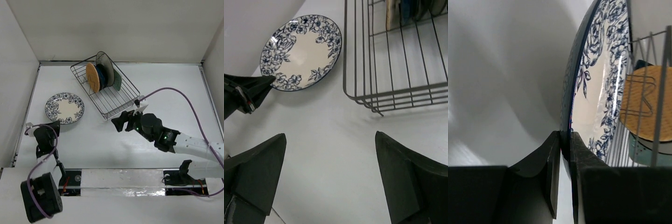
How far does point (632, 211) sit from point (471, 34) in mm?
153

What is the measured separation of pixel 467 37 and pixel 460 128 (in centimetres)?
6.6

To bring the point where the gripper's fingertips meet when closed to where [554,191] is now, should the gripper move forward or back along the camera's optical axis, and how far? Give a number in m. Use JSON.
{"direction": "back", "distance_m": 0.065}

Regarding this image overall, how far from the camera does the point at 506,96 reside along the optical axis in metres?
0.169

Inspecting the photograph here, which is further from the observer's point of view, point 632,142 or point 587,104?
point 632,142

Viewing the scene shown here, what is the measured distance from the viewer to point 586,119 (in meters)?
0.207

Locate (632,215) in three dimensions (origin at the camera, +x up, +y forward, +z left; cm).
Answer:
(-1.6, 2.8, -1.2)

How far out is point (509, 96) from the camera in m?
0.172

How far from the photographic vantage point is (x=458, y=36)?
13.1cm

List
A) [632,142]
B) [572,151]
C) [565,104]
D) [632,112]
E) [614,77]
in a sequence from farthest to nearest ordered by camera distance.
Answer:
[632,142] > [632,112] > [614,77] > [565,104] > [572,151]

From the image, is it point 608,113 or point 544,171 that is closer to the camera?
point 544,171

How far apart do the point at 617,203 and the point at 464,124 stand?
0.447 ft

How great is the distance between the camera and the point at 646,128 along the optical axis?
14.82 inches

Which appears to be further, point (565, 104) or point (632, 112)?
point (632, 112)

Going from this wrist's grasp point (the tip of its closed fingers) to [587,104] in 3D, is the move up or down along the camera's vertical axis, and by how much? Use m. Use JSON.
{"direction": "up", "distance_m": 0.027}

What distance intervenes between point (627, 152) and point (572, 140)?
44.3 centimetres

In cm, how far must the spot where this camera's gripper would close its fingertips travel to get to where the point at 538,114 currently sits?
6.4

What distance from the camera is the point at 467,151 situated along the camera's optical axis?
0.469ft

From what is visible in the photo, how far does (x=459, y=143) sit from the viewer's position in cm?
13.7

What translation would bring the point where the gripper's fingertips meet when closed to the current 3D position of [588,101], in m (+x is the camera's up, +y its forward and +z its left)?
(0.031, 0.054, -0.027)

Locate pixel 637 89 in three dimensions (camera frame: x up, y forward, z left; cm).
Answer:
(5.1, 40.3, -17.5)

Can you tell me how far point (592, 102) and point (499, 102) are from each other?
0.104 meters

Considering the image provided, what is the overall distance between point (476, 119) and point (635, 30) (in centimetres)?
54.5

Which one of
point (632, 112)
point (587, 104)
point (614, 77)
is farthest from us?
point (632, 112)

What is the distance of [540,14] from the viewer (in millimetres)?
194

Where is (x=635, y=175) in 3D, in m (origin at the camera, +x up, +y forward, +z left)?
(-0.011, 0.032, -0.014)

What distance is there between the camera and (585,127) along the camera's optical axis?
20.7 centimetres
